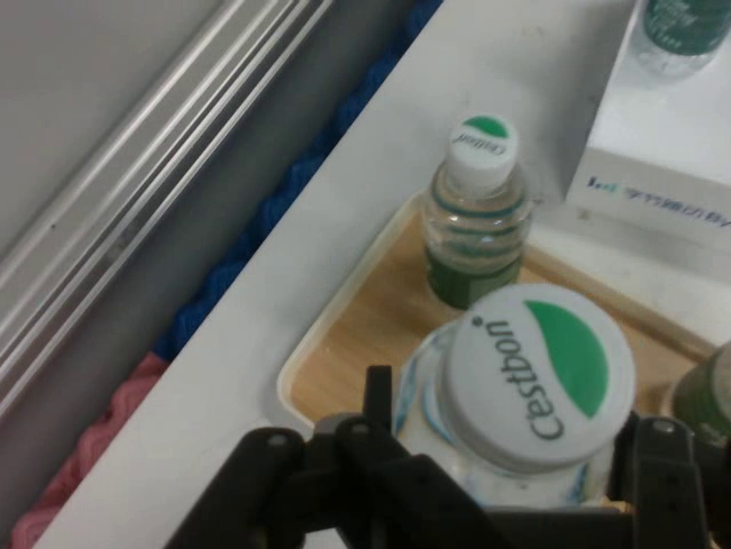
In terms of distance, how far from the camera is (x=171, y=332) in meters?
0.626

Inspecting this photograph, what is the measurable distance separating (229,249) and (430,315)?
25.3cm

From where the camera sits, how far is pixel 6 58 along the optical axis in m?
0.452

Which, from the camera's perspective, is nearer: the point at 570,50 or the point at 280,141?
the point at 570,50

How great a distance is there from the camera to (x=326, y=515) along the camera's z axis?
128 mm

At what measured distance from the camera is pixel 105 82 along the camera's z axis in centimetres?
52.9

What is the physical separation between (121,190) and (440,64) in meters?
0.267

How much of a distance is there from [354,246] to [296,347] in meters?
0.084

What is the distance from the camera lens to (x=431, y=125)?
0.530 metres

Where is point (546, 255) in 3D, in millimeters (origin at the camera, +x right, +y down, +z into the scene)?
(126, -13, 483)

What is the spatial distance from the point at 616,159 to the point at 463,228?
0.504ft

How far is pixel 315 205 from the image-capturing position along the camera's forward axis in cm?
51.6

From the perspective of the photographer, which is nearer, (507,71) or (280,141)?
(507,71)

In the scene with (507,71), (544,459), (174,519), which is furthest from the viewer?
(507,71)

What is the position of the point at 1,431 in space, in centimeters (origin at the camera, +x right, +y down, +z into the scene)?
(-27.3, 11.9, 52.3)

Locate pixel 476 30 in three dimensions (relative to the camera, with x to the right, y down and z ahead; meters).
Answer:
(0.088, -0.195, 0.556)

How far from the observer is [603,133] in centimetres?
51.2

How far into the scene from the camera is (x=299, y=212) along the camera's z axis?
51.5 cm

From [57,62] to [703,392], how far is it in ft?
1.513

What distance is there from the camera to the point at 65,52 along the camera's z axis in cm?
48.6

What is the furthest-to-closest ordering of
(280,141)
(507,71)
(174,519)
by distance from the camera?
(280,141) → (507,71) → (174,519)

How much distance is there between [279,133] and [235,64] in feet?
0.289

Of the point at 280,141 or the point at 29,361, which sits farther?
the point at 280,141
